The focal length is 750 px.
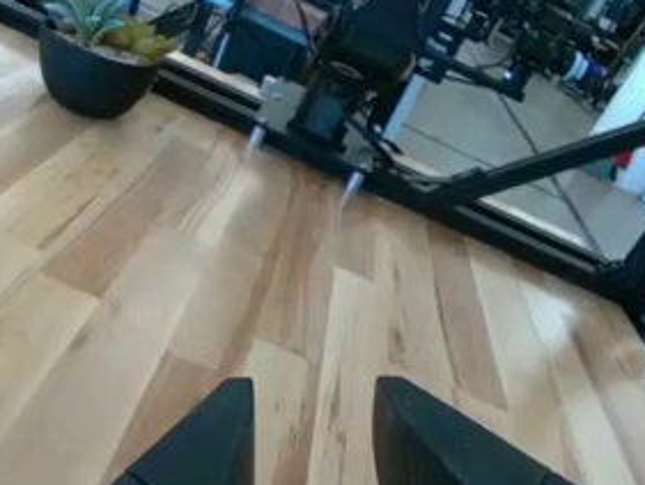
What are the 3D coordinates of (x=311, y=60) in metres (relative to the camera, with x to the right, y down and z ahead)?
(-0.013, -0.178, 0.746)

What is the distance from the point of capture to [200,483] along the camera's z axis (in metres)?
0.07

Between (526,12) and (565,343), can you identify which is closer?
(565,343)

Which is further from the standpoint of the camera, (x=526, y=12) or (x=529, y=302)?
(x=526, y=12)

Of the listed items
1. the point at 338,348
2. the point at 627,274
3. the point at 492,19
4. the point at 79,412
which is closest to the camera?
the point at 79,412

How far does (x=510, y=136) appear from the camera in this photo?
3.58m

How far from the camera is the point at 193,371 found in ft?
1.27

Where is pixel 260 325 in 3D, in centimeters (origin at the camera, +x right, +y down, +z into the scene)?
(-3.9, 5.1, 45.5)

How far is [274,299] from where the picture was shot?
0.49 metres

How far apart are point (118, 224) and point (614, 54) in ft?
13.58

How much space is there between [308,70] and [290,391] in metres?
0.44

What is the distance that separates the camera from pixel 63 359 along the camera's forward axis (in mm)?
349

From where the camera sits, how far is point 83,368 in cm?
34.9

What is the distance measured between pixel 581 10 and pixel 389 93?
3899 mm

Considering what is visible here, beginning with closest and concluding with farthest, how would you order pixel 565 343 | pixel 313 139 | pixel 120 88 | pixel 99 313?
pixel 99 313 < pixel 120 88 < pixel 565 343 < pixel 313 139

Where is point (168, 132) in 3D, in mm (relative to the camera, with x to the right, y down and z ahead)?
(-140, -99, 672)

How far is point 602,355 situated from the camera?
26.25 inches

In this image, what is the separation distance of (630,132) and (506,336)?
28.1cm

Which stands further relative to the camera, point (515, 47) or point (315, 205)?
point (515, 47)

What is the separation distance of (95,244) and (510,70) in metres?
3.73

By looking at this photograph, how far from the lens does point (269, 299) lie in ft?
1.60

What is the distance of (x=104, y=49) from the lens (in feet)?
1.97

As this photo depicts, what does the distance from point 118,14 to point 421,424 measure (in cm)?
58.2
